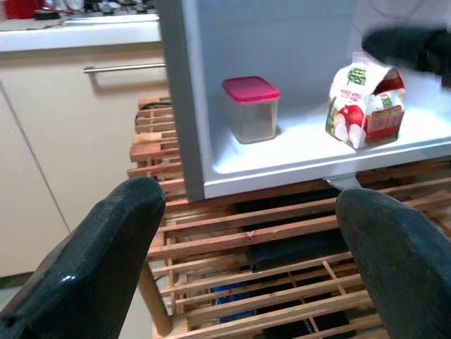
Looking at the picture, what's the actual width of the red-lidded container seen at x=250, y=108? 7.2cm
